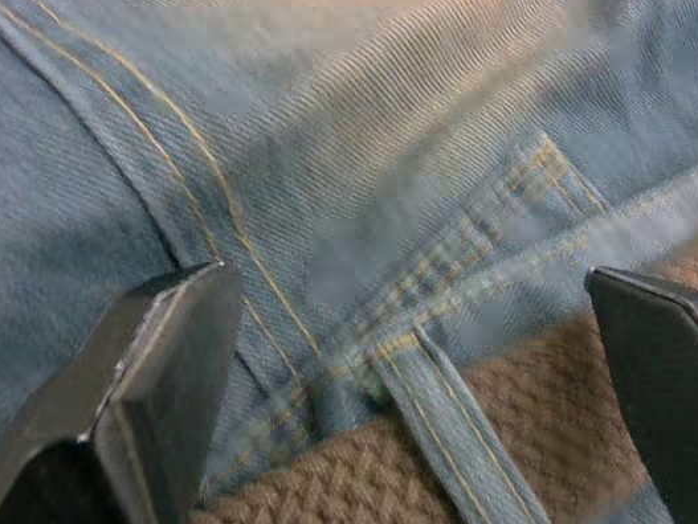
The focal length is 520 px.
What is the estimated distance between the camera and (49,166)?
3.83 inches

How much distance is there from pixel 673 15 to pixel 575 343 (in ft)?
0.359

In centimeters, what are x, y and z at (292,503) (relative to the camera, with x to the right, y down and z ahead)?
(-0.9, 3.8, 8.0)

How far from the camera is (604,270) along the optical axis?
91 mm

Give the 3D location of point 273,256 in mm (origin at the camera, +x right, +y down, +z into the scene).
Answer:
(-16, -1, 110)

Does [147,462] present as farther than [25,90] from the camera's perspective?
No

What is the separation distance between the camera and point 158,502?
0.209 feet

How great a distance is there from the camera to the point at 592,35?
0.466 ft

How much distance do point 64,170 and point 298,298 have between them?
0.163ft

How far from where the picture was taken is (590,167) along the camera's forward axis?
132 millimetres

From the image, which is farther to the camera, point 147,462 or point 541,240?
point 541,240

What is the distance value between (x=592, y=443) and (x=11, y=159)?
0.389 feet

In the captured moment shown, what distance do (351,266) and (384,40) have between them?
56mm

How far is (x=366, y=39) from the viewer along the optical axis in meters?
0.127

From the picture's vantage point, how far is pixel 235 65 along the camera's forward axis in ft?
0.385

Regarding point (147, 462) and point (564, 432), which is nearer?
point (147, 462)

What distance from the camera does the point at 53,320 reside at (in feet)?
0.300

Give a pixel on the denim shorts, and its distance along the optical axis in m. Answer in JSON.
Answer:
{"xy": [390, 122], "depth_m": 0.125}
